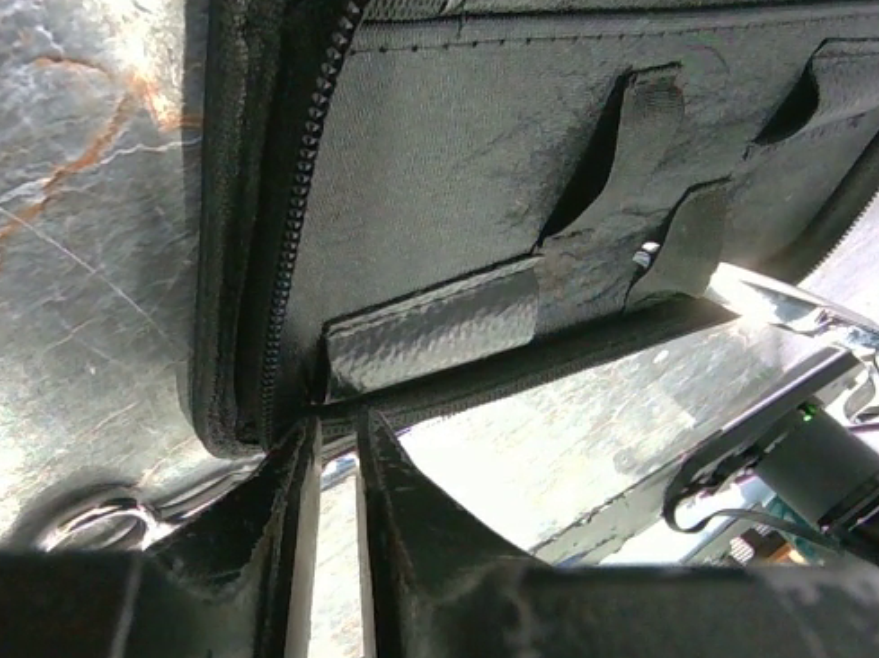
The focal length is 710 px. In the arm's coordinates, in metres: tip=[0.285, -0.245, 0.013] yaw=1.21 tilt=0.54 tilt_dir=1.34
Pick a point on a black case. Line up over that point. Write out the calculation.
Black case: at (457, 130)
Where the gripper would land: (333, 423)
Gap right in the image ≈ 0.025 m
Gap up in the image ≈ 0.062 m
Image right, in the arm's axes = (cos(yaw), sin(yaw)) = (cos(1.21), sin(1.21)) = (0.353, 0.936)
Image up, in the arm's axes = (-sin(yaw), cos(yaw)) = (-0.936, 0.353)
Move = gap right · image right + gap up · image up = 0.025 · (0.353, 0.936) + 0.062 · (-0.936, 0.353) = (-0.049, 0.045) m
New position = tip + move = (0.285, -0.245) + (-0.049, 0.045) = (0.236, -0.200) m
Length of the move = √((-0.049)² + 0.045²) = 0.067 m
Lined up to begin with (within 0.02 m)? 0.067 ≥ 0.02, so no
